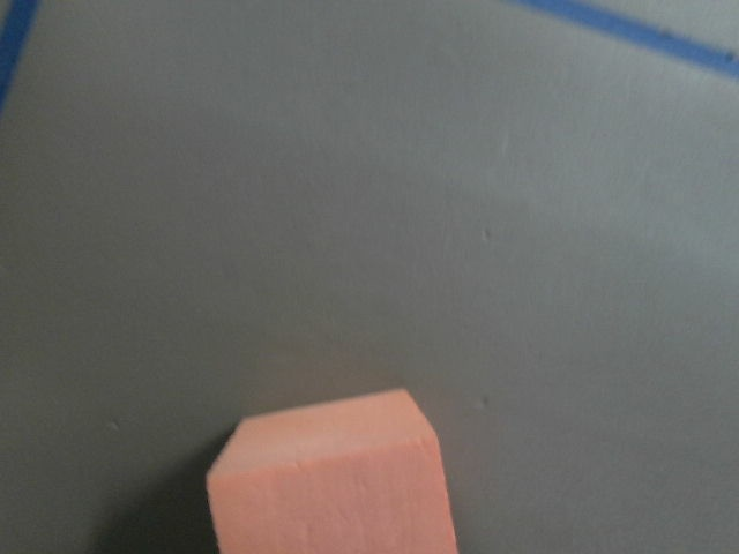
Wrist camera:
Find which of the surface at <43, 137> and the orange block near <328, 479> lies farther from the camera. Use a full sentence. When the surface at <43, 137> and the orange block near <328, 479> are compared by camera distance, the farther is the surface at <43, 137>.
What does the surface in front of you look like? It is a plain, smooth grey surface with a few small marks on it.
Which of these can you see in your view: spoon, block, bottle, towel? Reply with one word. Block
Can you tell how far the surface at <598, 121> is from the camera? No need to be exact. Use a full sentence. From the lens, the surface at <598, 121> is about 21 centimeters away.
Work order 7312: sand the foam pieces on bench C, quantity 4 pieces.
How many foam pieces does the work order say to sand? The work order says to sand 4 pieces.
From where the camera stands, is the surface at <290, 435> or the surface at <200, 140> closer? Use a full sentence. Of the two, the surface at <290, 435> and the surface at <200, 140>, the one nearest the camera is the surface at <290, 435>.
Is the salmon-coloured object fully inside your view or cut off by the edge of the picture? It is cut off by the bottom edge of the picture.
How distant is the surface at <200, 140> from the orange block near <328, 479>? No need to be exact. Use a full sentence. The straight-line distance between the orange block near <328, 479> and the surface at <200, 140> is 13 centimeters.
